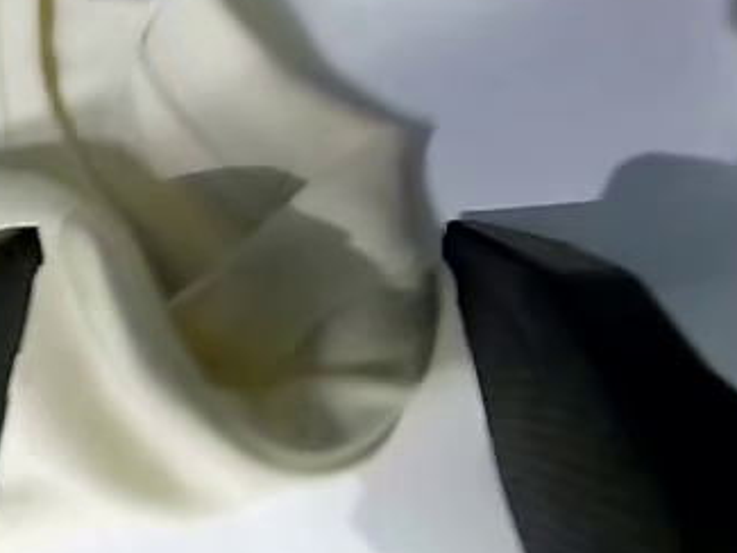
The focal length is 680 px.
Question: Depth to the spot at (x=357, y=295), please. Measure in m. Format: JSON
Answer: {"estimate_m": 0.097}

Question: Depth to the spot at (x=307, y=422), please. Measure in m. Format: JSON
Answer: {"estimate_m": 0.097}

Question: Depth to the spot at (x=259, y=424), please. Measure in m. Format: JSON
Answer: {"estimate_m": 0.096}

